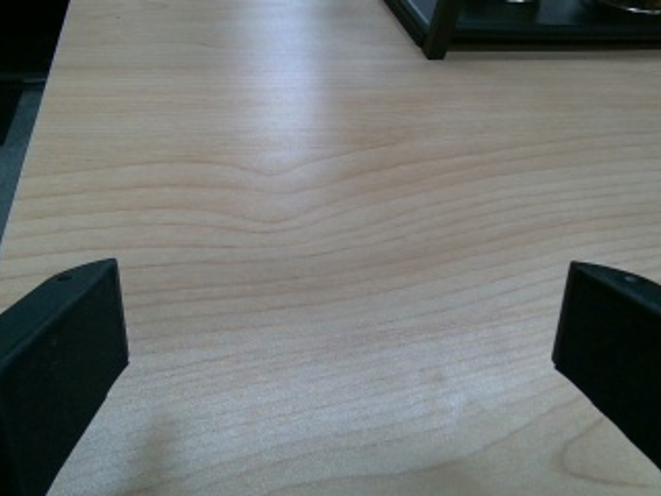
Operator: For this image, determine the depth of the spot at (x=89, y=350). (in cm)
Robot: 7.4 cm
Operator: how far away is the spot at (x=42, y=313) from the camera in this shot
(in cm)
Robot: 6.4 cm
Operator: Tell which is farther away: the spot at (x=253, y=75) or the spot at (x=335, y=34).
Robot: The spot at (x=335, y=34)
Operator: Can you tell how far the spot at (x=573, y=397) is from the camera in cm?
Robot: 12.9 cm
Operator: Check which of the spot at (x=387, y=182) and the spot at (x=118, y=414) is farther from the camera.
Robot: The spot at (x=387, y=182)
